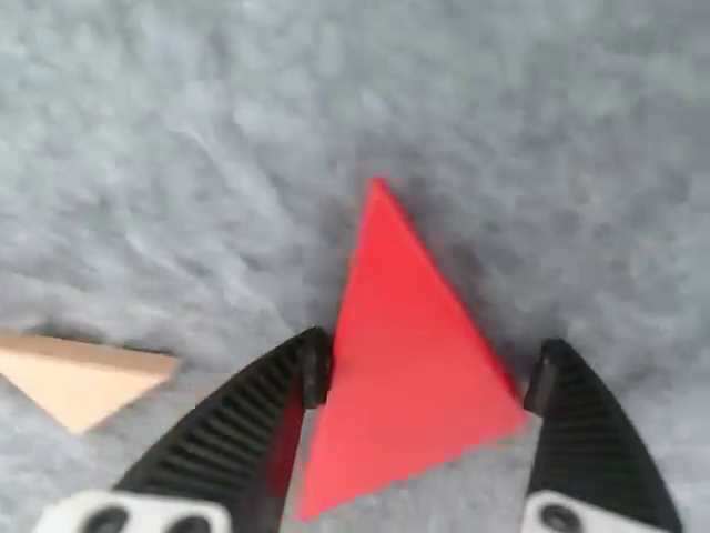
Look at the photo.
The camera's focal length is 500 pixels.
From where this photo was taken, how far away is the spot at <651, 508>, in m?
0.076

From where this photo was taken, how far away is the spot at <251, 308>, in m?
0.115

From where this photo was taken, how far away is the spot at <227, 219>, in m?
0.105

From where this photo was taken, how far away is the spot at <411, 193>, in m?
0.100

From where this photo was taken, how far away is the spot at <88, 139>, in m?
0.098

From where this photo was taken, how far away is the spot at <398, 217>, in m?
0.099

